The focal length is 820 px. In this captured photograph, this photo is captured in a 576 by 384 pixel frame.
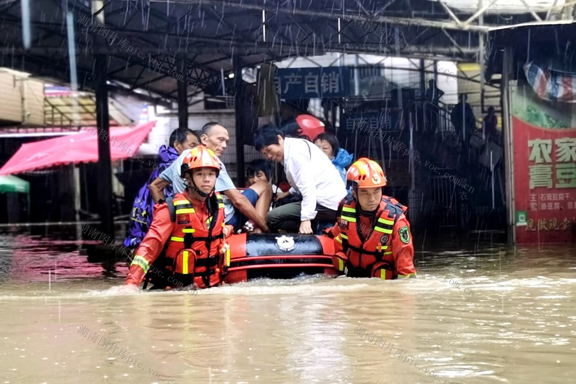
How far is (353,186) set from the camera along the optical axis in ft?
22.9

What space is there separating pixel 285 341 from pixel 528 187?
878 centimetres

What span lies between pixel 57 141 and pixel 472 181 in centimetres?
1257

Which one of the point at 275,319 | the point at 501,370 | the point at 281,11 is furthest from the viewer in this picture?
the point at 281,11

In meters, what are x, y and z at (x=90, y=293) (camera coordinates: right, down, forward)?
(-1.72, 0.88, 7.09)

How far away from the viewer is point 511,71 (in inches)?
497

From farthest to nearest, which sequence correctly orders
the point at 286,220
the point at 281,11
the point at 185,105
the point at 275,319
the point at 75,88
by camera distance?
the point at 75,88 → the point at 185,105 → the point at 281,11 → the point at 286,220 → the point at 275,319

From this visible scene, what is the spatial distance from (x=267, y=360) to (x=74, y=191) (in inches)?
941

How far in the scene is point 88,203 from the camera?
27.7 meters

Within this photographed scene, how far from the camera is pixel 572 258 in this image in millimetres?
9867

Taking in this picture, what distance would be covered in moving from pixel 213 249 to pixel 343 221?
1.15 meters

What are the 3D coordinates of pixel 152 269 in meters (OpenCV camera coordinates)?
(-1.16, 0.67, 6.99)

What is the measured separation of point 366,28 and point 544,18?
9.86ft

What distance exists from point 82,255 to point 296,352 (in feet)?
30.5

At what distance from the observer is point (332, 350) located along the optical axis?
14.1 feet

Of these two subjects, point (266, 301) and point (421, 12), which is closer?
point (266, 301)

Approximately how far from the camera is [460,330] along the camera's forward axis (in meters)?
4.80

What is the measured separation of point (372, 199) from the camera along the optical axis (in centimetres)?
690

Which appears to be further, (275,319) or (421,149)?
(421,149)

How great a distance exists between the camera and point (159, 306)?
5914 millimetres

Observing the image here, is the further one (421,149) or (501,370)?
(421,149)

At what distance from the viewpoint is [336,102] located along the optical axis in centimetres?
1753

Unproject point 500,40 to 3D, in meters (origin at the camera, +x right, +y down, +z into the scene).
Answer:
(3.24, -2.32, 12.46)
